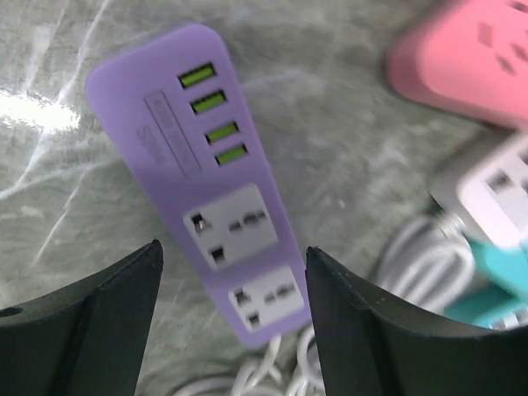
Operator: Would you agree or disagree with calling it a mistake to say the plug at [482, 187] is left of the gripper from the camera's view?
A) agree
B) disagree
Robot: A
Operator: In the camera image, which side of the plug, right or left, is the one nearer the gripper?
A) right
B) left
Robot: B
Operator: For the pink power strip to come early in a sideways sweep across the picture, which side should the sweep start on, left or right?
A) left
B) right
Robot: B
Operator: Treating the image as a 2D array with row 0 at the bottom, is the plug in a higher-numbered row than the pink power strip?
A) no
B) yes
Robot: A
